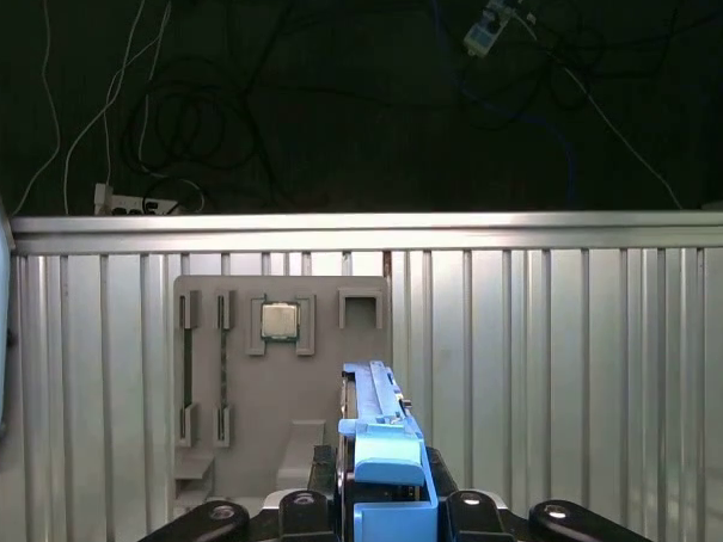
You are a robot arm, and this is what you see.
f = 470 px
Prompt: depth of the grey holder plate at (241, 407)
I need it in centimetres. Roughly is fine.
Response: about 45 centimetres

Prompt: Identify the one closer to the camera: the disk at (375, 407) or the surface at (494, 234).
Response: the disk at (375, 407)

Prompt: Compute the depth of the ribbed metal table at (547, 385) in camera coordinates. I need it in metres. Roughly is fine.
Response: about 0.47 metres

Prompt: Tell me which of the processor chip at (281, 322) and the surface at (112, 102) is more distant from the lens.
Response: the surface at (112, 102)

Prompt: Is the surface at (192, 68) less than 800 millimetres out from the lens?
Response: no

